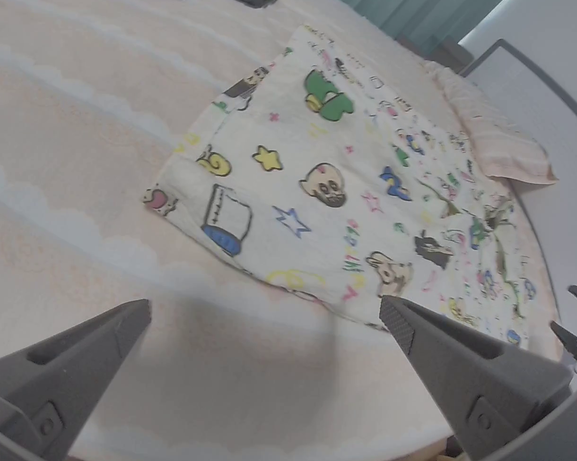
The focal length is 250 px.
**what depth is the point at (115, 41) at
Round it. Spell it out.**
thirteen centimetres

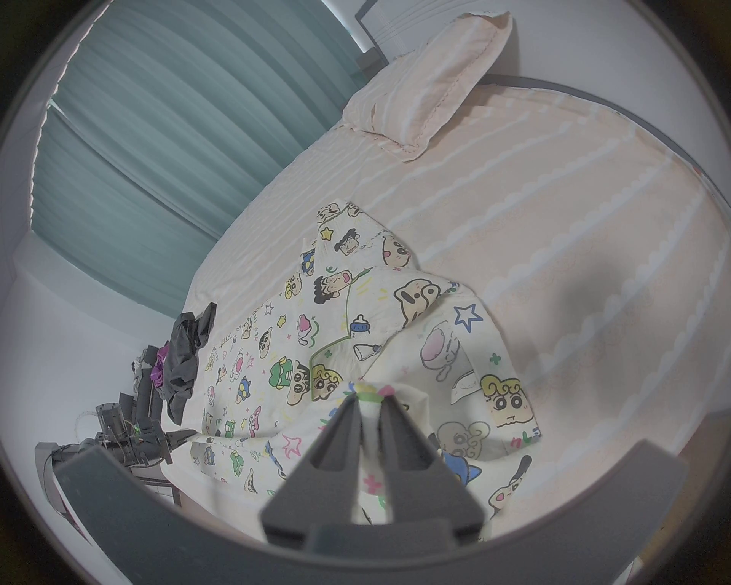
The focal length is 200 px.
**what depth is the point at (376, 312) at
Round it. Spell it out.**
eighteen centimetres

